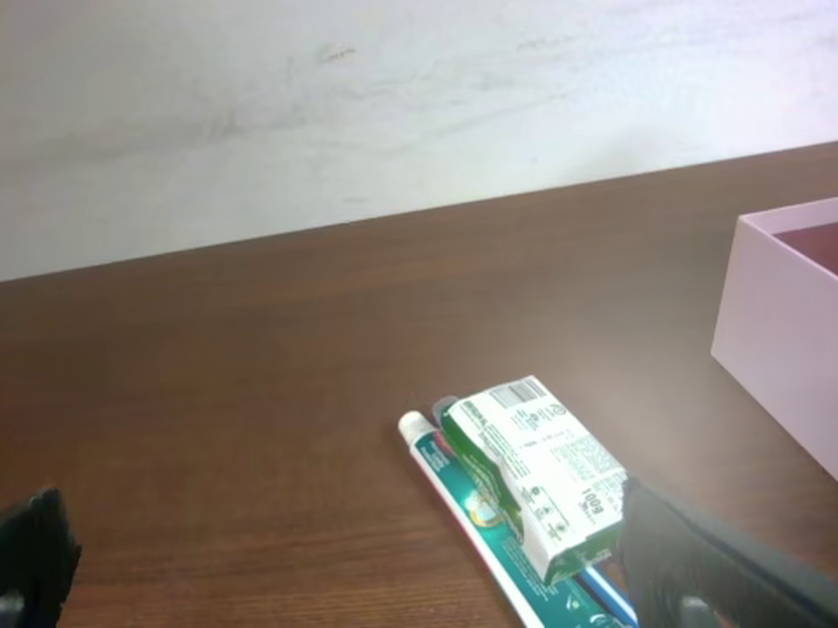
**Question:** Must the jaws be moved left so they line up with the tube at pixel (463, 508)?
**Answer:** no

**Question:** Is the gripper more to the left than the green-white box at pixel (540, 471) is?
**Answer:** yes

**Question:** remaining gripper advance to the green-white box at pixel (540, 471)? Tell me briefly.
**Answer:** Something like 11.8 cm.

